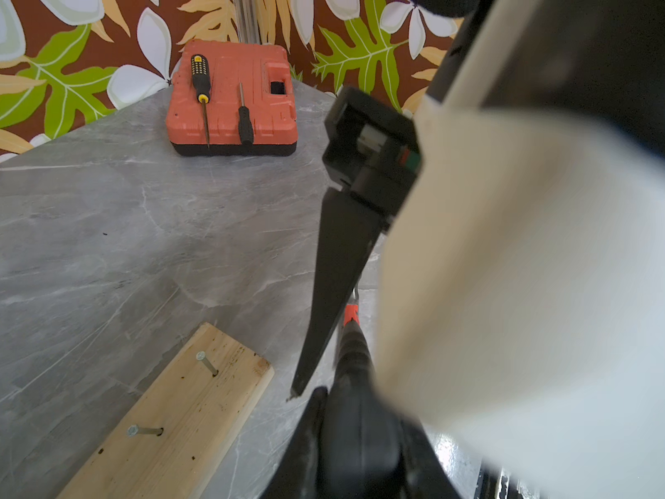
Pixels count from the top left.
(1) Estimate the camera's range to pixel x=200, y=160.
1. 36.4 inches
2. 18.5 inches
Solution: 2. 18.5 inches
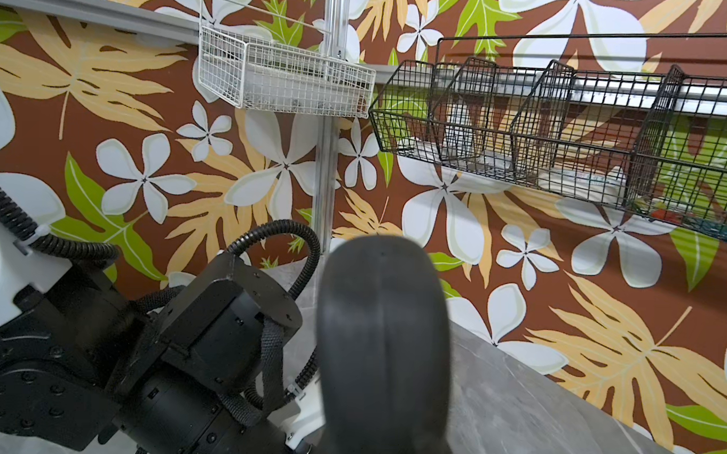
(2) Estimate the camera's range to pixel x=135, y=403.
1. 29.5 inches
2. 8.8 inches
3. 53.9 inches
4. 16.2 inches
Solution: 2. 8.8 inches
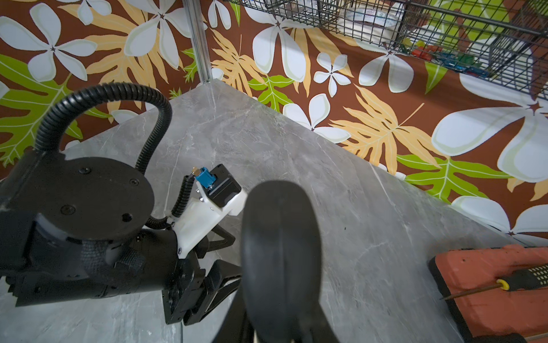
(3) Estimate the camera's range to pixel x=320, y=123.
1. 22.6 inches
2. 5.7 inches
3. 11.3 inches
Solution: 1. 22.6 inches
